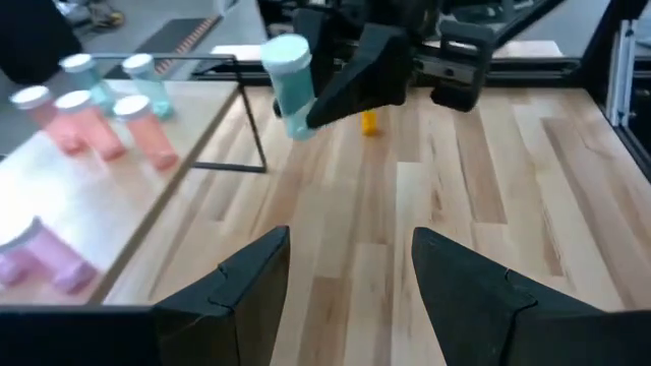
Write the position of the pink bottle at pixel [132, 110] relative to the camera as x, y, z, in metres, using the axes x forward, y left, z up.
(0.253, 0.151, 0.058)
